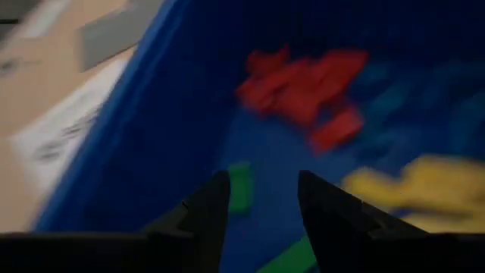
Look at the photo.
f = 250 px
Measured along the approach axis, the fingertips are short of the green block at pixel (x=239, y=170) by 22.2cm.
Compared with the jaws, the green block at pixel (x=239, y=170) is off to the left.
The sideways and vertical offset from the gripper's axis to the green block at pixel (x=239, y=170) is 1.7cm to the left and 10.9cm down.
